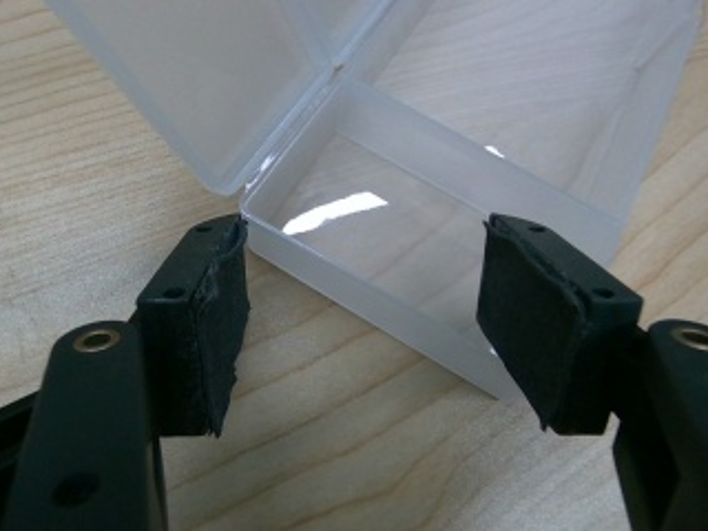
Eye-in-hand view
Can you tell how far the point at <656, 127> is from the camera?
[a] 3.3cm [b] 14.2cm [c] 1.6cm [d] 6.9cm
[b] 14.2cm
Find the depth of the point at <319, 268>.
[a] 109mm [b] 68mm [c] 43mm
[a] 109mm
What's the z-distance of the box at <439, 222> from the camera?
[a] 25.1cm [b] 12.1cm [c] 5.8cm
[b] 12.1cm
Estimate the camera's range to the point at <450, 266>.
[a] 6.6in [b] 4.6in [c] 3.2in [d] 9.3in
[b] 4.6in
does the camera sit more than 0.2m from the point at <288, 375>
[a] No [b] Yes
[a] No
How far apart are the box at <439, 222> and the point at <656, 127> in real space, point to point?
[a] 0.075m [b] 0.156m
[a] 0.075m
